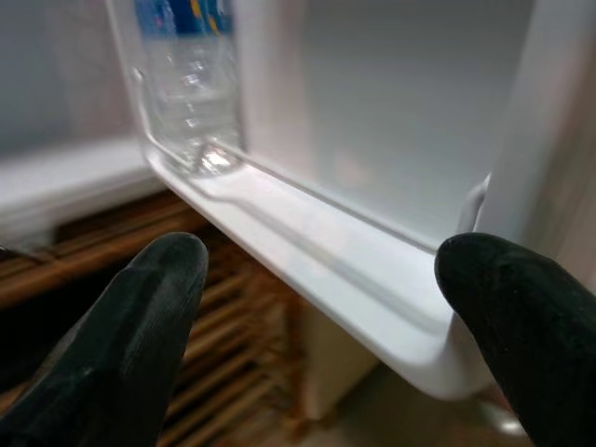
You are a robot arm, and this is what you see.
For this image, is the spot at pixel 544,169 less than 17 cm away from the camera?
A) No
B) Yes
B
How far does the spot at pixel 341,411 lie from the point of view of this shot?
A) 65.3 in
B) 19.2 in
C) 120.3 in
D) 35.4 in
D
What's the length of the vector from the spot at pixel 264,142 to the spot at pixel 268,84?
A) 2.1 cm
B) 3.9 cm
B
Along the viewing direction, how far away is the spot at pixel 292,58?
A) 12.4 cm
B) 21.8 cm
B
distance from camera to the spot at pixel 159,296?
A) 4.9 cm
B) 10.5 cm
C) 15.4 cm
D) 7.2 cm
D
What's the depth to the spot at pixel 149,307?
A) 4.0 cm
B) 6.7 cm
B
